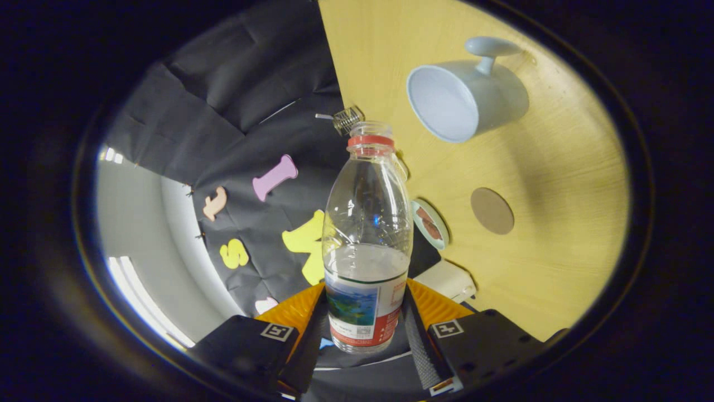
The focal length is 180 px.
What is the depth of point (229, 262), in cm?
89.1
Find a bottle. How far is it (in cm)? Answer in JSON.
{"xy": [368, 229], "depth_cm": 9.9}
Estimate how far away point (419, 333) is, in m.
0.067
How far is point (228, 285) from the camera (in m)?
0.889
